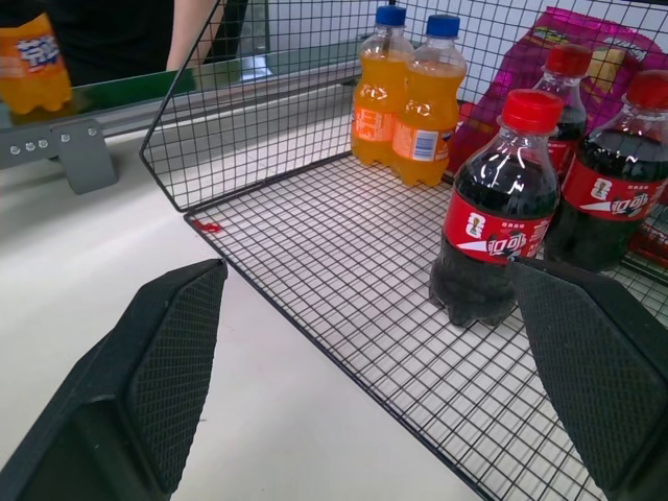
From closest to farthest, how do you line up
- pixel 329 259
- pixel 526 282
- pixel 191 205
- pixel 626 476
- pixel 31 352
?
pixel 626 476, pixel 526 282, pixel 31 352, pixel 329 259, pixel 191 205

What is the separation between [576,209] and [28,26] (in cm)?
46.9

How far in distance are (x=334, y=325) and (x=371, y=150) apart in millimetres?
243

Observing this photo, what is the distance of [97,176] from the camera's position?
410mm

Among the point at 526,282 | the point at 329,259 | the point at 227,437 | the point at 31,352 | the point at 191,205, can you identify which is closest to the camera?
the point at 526,282

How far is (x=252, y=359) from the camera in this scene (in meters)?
0.264

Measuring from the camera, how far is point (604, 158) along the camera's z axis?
0.283 metres

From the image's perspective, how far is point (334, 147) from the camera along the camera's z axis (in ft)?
1.702

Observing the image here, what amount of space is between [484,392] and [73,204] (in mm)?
394

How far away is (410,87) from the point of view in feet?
1.316

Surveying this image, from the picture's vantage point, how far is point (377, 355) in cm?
27.4

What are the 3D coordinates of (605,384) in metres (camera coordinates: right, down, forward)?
(0.046, 0.022, 0.068)

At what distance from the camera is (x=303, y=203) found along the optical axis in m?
0.416

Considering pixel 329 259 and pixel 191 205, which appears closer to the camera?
pixel 329 259

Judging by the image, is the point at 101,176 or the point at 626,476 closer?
the point at 626,476

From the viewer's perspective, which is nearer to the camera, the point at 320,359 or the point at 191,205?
the point at 320,359

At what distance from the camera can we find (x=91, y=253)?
34.0cm

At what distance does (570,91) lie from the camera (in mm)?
312

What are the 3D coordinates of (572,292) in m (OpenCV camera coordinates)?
(0.046, 0.008, 0.077)

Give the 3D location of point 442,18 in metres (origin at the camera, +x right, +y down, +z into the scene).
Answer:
(0.100, -0.205, 0.363)

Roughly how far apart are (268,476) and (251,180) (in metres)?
0.308

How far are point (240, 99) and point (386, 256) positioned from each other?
0.892 feet

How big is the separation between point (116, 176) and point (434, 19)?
34.4cm
